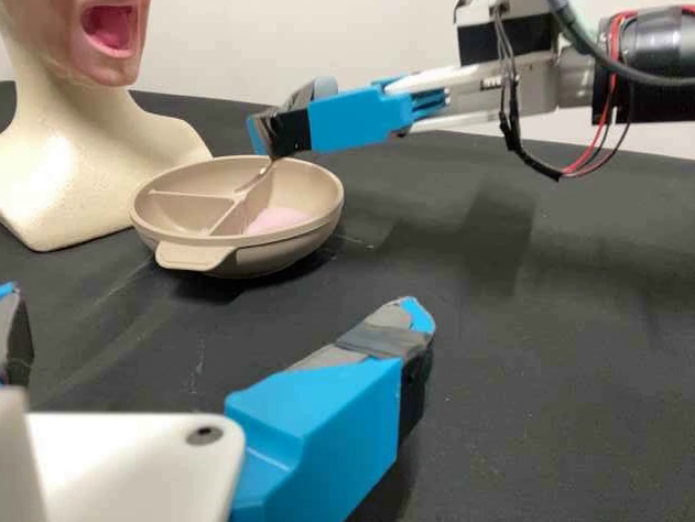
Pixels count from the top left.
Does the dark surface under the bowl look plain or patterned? It looks plain, with a few faint pale marks on it.
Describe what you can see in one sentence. Another robot arm holds a utensil in a divided bowl beside an open-mouthed mannequin head on a black-covered table, with my own gripper in the foreground.
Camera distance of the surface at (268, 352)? 12.1 inches
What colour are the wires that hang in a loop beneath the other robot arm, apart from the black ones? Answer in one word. Red
